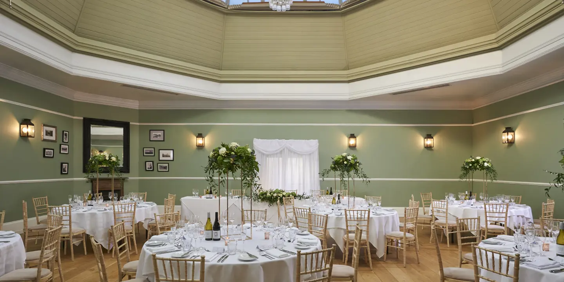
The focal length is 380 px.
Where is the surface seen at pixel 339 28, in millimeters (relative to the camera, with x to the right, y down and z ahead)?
(1526, -2985, 10023)

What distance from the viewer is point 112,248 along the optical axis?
7555 mm

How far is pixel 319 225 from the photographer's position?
20.5 feet

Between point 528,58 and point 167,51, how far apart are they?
8.12 meters

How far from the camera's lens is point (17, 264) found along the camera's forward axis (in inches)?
173

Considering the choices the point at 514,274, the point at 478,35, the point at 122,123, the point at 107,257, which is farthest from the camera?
the point at 122,123

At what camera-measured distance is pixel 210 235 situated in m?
4.33

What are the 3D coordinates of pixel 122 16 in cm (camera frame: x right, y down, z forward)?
(-362, -283, 857)

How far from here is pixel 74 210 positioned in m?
7.38

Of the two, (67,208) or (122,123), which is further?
(122,123)

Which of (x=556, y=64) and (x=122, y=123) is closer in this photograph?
(x=556, y=64)

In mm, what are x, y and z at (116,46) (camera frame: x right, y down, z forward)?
(-3932, -2248, 8953)

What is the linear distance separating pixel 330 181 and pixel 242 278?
8.25m

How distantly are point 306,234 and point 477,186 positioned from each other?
823 cm

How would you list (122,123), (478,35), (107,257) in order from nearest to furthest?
(107,257), (478,35), (122,123)

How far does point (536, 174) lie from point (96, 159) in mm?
9919

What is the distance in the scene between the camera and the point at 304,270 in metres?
3.45

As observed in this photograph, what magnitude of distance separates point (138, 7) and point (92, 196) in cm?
463

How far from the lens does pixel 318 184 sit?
11141mm

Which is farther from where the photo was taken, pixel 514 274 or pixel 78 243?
pixel 78 243

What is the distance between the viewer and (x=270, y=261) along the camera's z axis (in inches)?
137

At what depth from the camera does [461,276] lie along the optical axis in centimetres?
416

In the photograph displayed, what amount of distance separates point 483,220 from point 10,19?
9.60m
